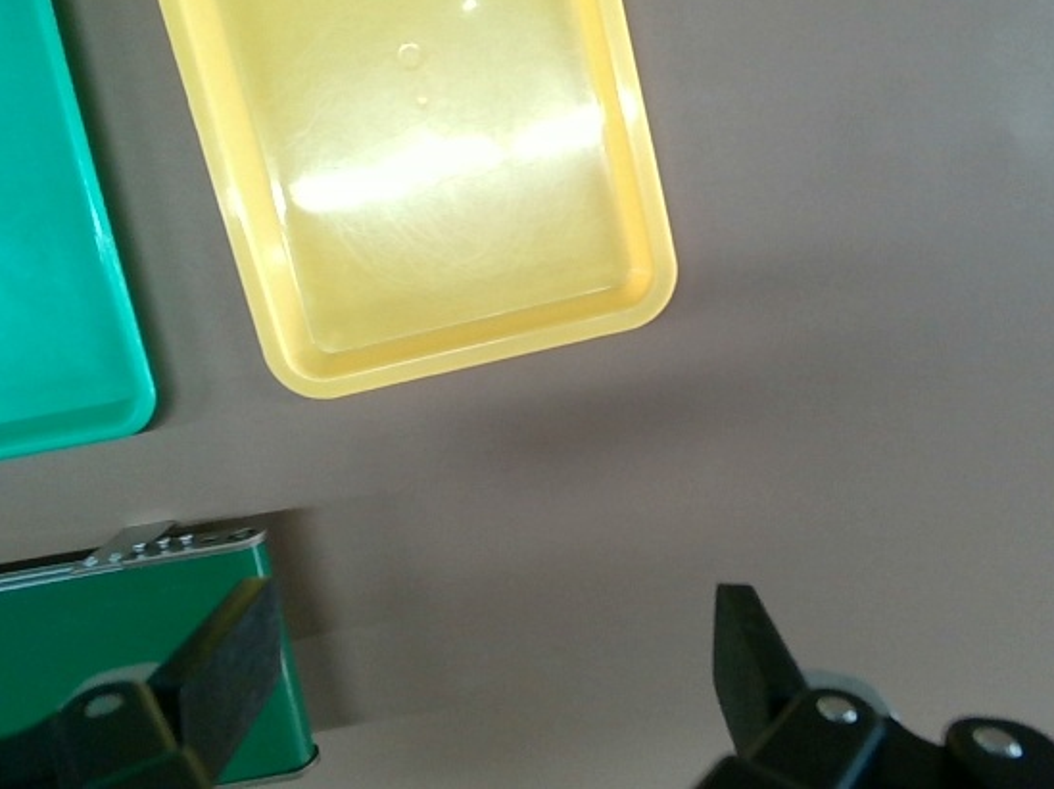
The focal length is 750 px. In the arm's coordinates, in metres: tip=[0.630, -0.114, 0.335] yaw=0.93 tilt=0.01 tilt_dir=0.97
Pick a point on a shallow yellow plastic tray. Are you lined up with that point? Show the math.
Shallow yellow plastic tray: at (402, 39)
Spot straight below the gripper: (526, 363)
Gap right in the picture ~ -0.073 m
Gap up in the picture ~ 0.209 m
Picture right, in the arm's axes = (cos(yaw), sin(yaw)) = (cos(0.93), sin(0.93)) = (0.598, 0.802)
Picture up, in the arm's axes = (-sin(yaw), cos(yaw)) = (-0.802, 0.598)
Move = gap right * picture right + gap up * picture up = -0.073 * (0.598, 0.802) + 0.209 * (-0.802, 0.598) = (-0.211, 0.066) m
Goal = tip + move = (0.630, -0.114) + (-0.211, 0.066) = (0.419, -0.048) m
Length of the move = sqrt((-0.211)**2 + 0.066**2) = 0.221 m
Lined up (within 0.02 m)? 0.221 >= 0.02, so no
